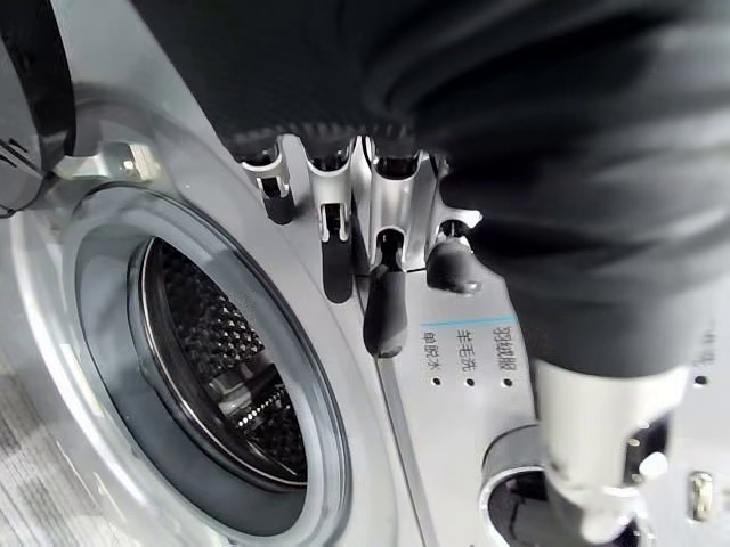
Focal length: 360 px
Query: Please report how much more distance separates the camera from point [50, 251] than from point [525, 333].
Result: 25.9 cm.
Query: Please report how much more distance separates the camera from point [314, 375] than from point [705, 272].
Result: 17.6 cm.
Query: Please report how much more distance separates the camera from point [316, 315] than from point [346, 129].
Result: 14.4 cm.
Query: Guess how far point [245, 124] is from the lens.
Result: 8.2 cm.
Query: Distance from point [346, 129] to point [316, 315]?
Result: 15.5 cm.
